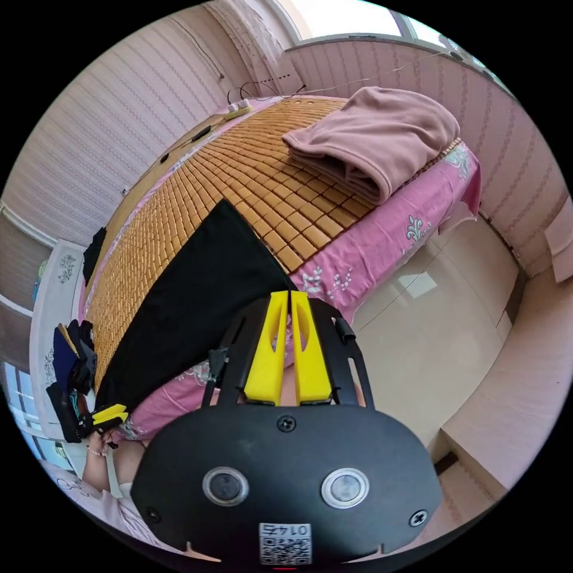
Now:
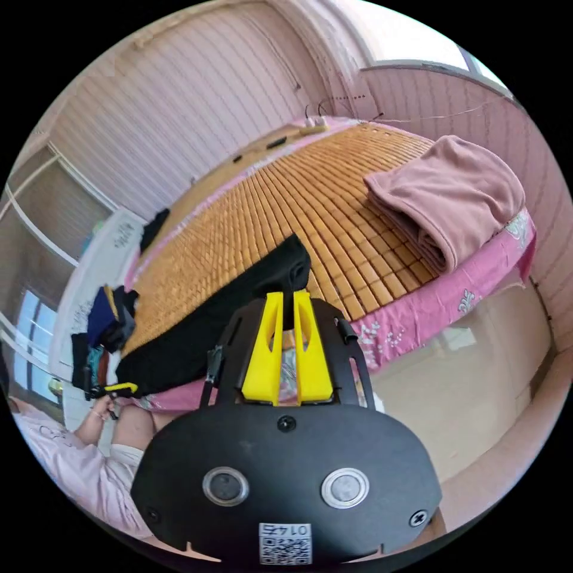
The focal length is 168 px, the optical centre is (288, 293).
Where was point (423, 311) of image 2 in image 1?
[367, 244]
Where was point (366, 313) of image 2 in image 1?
[305, 261]
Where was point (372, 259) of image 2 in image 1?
[301, 208]
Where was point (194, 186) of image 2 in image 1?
[125, 197]
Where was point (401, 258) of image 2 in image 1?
[331, 199]
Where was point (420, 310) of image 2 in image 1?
[364, 243]
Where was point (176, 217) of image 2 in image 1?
[112, 233]
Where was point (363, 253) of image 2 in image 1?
[290, 205]
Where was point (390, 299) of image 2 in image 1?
[327, 240]
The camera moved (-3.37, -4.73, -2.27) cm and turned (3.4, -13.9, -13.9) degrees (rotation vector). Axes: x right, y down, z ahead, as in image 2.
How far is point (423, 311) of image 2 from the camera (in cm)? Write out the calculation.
Match in image 1: (367, 244)
Lens distortion: too large to triangulate
Depth ≈ 20.0 cm
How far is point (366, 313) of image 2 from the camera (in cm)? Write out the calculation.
Match in image 1: (305, 261)
Lens distortion: too large to triangulate
Depth ≈ 23.3 cm
